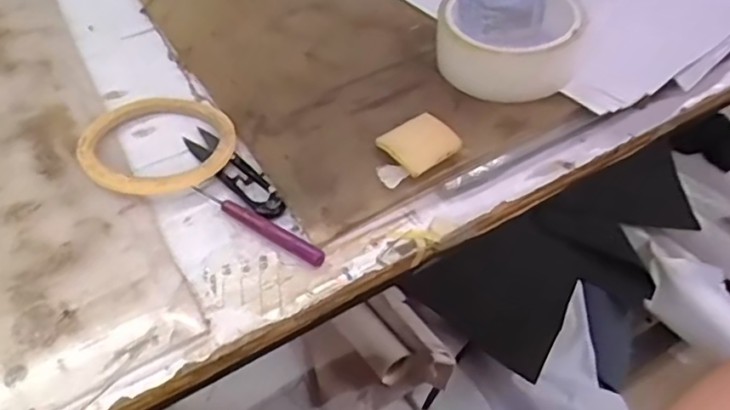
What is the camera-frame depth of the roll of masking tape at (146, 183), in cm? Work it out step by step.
Edge pixels: (75, 153), (236, 135)
True size across the view ~ 10.5 cm
Size in the image = sqrt((236 - 75)**2 + (153 - 135)**2) = 162 px
Focal length ~ 620 px
Depth = focal length * true size / size in the image = 620 * 10.5 / 162 = 40.2 cm
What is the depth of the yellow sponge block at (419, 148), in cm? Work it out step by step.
Edge pixels: (375, 140), (462, 143)
True size across the view ~ 5.2 cm
Size in the image = sqrt((462 - 375)**2 + (143 - 140)**2) = 87 px
Depth = focal length * true size / size in the image = 620 * 5.2 / 87 = 37.1 cm
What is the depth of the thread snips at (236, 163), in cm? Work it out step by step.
Edge pixels: (184, 137), (276, 218)
True size across the view ~ 7.6 cm
Size in the image = sqrt((276 - 184)**2 + (218 - 137)**2) = 123 px
Depth = focal length * true size / size in the image = 620 * 7.6 / 123 = 38.3 cm
